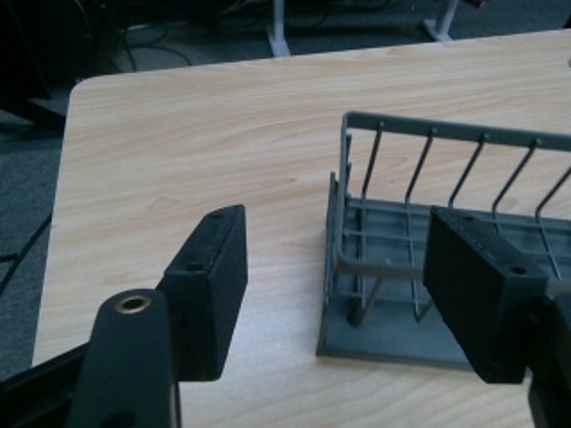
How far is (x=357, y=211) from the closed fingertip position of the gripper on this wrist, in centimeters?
17.2

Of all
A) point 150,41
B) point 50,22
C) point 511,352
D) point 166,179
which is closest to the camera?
point 511,352

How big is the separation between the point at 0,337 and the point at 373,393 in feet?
3.04

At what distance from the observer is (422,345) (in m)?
0.22

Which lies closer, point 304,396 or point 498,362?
point 498,362

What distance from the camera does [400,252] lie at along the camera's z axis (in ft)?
0.85

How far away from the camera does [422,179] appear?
0.31 metres

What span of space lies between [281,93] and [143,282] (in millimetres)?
224

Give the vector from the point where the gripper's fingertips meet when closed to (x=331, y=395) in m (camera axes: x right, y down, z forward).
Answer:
(0.011, 0.092, 0.098)

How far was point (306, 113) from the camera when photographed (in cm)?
36.0

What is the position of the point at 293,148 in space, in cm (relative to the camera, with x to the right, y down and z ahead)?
(0.7, -5.5, 33.1)

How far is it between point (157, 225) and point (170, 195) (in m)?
0.03

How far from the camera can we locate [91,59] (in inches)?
52.38

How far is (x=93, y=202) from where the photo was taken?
0.955ft

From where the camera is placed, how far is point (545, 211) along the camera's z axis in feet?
0.96

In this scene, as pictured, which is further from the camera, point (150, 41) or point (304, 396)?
point (150, 41)

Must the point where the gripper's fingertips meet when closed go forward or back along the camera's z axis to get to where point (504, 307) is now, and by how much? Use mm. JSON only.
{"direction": "back", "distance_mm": 45}

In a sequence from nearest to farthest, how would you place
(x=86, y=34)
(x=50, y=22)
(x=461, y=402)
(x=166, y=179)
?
1. (x=461, y=402)
2. (x=166, y=179)
3. (x=50, y=22)
4. (x=86, y=34)

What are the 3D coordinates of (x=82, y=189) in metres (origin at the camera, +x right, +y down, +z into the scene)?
(-0.154, -0.018, 0.299)

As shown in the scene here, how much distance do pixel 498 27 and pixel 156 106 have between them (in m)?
2.08

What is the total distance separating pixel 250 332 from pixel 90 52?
1405mm

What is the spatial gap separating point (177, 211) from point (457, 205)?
0.698 feet

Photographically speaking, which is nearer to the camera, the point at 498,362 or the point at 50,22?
the point at 498,362

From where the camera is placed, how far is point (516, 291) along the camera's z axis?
0.220 ft

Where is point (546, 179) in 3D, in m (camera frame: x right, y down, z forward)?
(0.220, -0.029, 0.315)

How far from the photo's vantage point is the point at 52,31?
1196 millimetres

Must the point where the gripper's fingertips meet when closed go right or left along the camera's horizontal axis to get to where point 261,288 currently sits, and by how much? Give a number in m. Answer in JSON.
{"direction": "left", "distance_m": 0.029}
